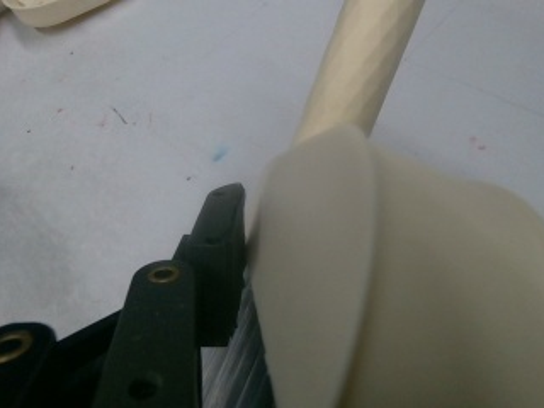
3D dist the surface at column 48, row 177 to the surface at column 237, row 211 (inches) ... 8
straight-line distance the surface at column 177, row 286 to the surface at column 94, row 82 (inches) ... 10
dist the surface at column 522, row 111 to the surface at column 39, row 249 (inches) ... 11
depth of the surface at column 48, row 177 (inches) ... 9
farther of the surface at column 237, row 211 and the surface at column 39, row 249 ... surface at column 39, row 249
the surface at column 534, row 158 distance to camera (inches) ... 7
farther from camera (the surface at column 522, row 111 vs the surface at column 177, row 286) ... surface at column 522, row 111
